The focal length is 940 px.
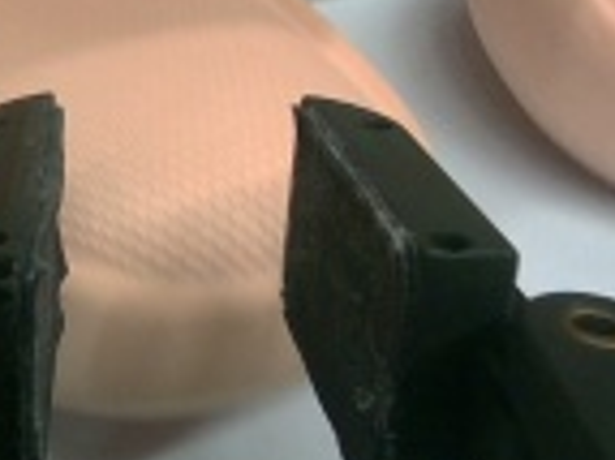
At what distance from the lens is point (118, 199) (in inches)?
5.77

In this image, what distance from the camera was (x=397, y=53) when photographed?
0.804 feet

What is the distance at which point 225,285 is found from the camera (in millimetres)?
134

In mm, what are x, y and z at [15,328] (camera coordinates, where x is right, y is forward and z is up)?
(-24, 74, -8)

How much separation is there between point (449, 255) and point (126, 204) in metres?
0.08

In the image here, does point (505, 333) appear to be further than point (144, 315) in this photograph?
No

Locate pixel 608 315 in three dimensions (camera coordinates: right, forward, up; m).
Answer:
(0.023, 0.081, -0.006)

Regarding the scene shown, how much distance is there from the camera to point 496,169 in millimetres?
225

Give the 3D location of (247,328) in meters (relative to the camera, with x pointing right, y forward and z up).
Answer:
(-0.009, 0.136, -0.014)

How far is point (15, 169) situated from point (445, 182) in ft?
0.13

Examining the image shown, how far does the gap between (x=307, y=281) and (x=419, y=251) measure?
0.03m

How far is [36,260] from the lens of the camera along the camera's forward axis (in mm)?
79

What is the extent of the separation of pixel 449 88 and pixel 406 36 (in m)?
0.02

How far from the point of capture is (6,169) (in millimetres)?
86

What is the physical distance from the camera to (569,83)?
0.21 m

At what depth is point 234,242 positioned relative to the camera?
0.470 ft

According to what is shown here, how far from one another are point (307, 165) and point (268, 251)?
0.04 m

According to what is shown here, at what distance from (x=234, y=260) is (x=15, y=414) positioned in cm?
6.7

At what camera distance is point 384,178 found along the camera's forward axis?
9.0 centimetres
